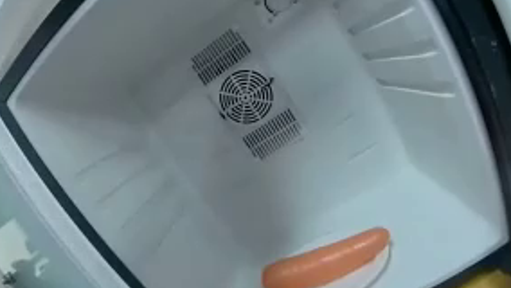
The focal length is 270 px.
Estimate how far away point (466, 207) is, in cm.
25.7
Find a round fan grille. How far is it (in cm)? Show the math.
Pixel: (245, 92)
Edges: (246, 69), (246, 123)
Size in the image = 123 - 69 = 54 px
Physical size ≈ 8.3 cm
Distance = focal length × physical size / size in the image = 270 × 8.3 / 54 = 41.5 cm
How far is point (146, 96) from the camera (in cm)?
43.7
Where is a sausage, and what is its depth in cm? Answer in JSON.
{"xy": [326, 265], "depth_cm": 32.0}
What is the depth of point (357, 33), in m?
0.321
